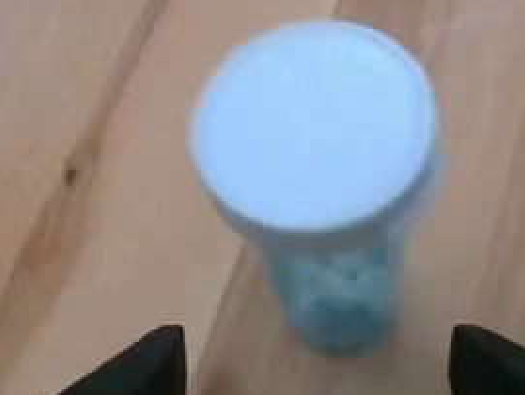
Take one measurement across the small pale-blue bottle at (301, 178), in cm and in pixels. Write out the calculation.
Actual size ≈ 2.5 cm
Edges: (191, 150), (418, 208)
Size in pixels = √((418 - 191)² + (208 - 150)²) = 234 px
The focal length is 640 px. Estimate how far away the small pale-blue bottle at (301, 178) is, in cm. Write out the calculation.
Distance from the camera = focal length × actual size / size in pixels = 640 × 2.5 / 234 = 6.8 cm
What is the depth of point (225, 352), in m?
0.124
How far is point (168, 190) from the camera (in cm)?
13.9
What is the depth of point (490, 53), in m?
0.137
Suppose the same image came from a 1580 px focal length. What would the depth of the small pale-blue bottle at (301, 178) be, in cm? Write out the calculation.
Distance from the camera = focal length × actual size / size in pixels = 1580 × 2.5 / 234 = 16.9 cm
